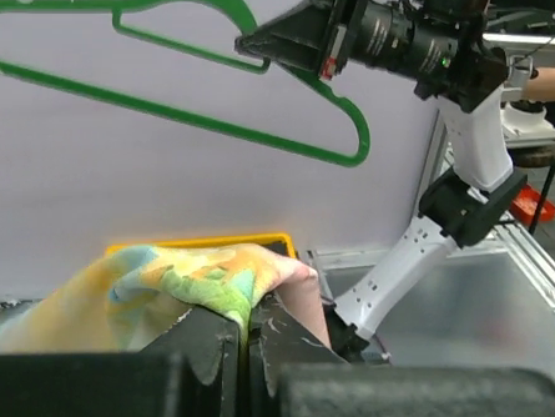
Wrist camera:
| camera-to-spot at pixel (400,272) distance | 28 inches. |
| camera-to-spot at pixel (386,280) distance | 28 inches. |
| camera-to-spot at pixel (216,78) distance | 32 inches. |
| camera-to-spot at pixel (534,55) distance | 39 inches. |
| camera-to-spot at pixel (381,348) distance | 33 inches. |
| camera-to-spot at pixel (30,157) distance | 32 inches. |
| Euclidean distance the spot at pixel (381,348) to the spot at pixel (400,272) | 8 inches. |
